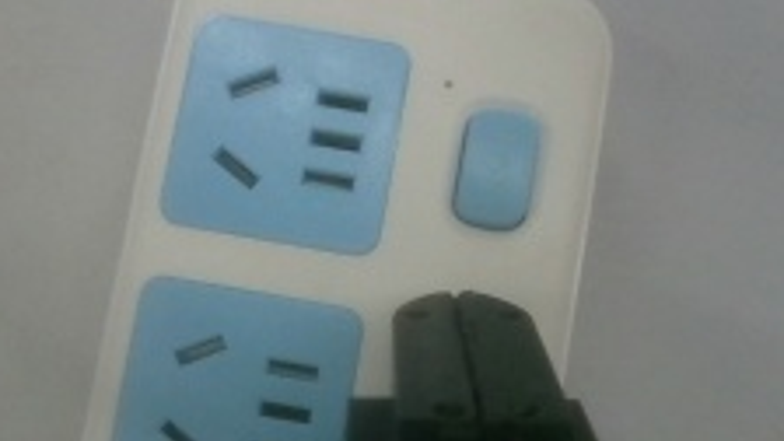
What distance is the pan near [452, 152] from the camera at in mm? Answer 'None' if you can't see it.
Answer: None
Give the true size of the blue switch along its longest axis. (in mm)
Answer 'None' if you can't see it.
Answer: 19 millimeters
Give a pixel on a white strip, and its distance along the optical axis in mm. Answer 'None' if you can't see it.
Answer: [383, 113], 117 millimeters
